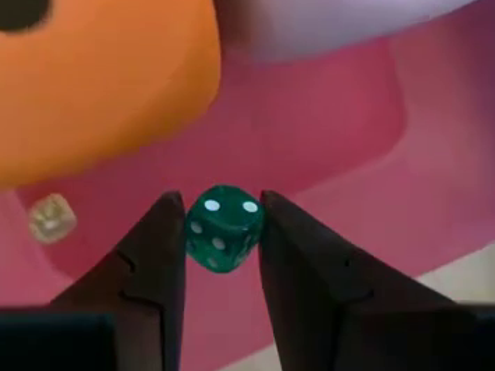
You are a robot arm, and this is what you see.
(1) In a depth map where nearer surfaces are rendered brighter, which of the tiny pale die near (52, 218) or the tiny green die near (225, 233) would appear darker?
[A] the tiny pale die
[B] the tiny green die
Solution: [A]
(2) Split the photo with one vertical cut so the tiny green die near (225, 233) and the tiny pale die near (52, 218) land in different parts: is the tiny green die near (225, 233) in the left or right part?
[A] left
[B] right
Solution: [B]
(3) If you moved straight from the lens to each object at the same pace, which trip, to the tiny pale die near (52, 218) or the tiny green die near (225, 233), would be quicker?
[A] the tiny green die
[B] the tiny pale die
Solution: [A]
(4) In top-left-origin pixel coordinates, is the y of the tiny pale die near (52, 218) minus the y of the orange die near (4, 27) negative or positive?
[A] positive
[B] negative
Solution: [A]
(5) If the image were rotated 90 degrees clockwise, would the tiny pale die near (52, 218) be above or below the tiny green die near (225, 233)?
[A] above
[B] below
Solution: [A]
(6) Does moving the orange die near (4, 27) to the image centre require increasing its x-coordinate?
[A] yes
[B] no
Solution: [A]
